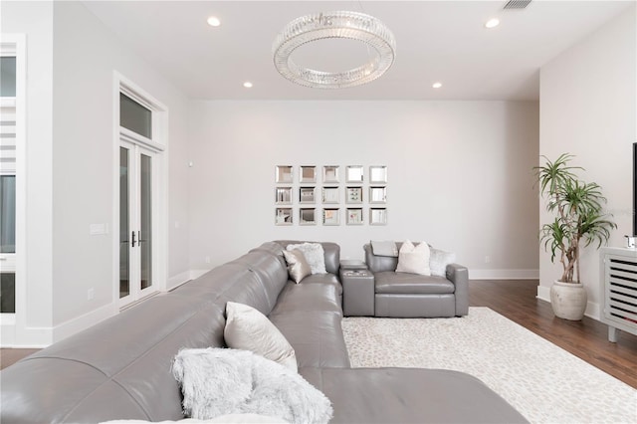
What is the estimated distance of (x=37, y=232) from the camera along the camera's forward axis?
108 inches

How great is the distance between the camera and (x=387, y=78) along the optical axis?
4672mm

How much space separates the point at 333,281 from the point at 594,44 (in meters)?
4.30

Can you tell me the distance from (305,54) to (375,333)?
12.1 feet

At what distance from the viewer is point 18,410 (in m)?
0.59

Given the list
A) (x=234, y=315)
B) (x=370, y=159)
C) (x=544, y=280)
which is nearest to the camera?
(x=234, y=315)

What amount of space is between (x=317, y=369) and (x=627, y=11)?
15.8ft

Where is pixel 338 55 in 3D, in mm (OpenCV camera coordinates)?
(283, -2172, 4023)

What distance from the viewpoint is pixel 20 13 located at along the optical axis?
9.04ft

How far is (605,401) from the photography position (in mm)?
1920

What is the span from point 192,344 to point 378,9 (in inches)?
139

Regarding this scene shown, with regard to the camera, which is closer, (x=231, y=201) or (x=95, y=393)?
(x=95, y=393)

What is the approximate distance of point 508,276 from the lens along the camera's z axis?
5.67 m

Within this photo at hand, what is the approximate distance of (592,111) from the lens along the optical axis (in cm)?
358

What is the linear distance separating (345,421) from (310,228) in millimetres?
4703

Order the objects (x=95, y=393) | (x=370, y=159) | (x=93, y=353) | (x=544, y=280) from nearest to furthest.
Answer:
(x=95, y=393)
(x=93, y=353)
(x=544, y=280)
(x=370, y=159)

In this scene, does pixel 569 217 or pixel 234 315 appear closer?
pixel 234 315

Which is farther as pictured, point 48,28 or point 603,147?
point 603,147

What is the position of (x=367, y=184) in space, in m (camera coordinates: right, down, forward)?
(0.97, -0.54, 5.71)

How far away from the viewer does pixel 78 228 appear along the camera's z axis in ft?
9.97

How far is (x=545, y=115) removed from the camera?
4.29m

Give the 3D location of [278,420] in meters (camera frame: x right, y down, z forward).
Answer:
(-0.08, 0.43, 0.60)

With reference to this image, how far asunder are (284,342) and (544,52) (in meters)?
5.03
